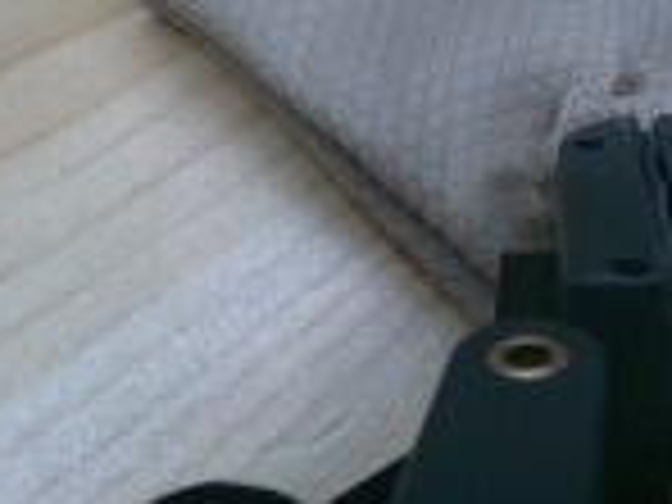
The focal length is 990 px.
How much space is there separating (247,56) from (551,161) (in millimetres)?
41

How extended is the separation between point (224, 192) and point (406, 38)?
1.33 inches

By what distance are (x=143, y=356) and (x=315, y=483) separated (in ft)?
0.088

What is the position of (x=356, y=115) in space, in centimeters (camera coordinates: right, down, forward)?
(0.3, -1.6, 11.6)

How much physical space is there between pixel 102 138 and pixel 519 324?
0.085m

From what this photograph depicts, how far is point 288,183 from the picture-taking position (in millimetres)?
135

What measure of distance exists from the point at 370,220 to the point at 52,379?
0.137 ft

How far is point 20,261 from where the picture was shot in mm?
136

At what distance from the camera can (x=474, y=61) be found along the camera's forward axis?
4.63 inches

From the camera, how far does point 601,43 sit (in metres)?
0.124

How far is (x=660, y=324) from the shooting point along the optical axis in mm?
75

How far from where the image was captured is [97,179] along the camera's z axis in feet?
0.463

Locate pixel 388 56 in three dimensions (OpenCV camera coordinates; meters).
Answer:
(0.007, -0.024, 0.120)

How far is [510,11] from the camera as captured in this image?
0.411ft

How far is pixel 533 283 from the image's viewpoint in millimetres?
86

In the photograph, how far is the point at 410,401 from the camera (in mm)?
124

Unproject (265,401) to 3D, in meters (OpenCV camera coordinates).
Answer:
(-0.008, 0.018, 0.125)
